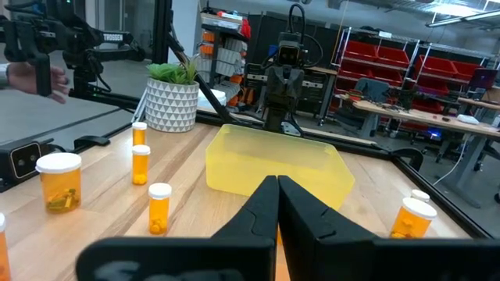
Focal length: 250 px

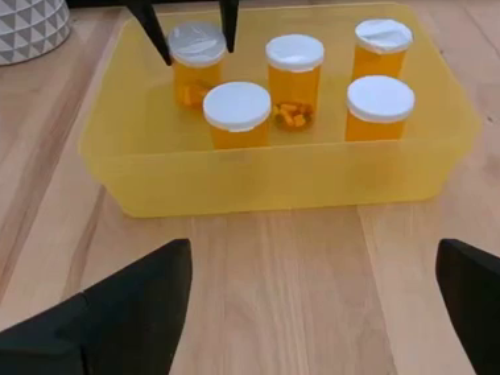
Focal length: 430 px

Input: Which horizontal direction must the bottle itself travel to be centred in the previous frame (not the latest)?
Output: Right
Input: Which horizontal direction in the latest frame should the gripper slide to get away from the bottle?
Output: Left
